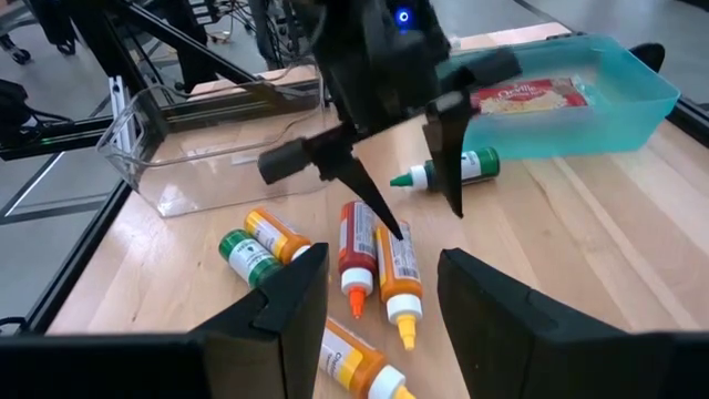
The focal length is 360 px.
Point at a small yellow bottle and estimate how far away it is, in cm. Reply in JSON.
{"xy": [400, 278], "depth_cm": 29.5}
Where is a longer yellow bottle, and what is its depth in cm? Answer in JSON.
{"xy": [352, 361], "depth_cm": 25.2}
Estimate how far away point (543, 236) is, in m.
0.34
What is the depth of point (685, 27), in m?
2.43
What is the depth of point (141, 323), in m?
0.34
